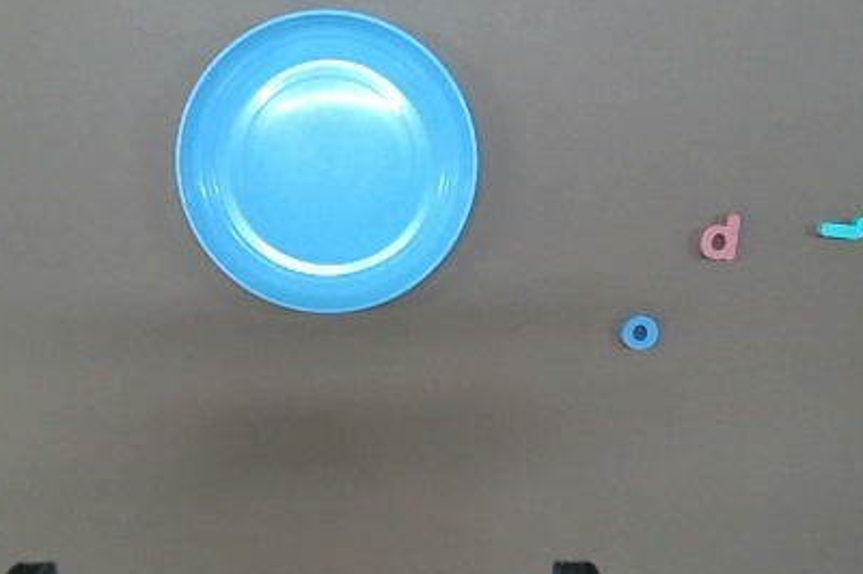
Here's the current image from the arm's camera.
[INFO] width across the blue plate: 19.9 centimeters
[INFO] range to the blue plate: 56.7 centimeters
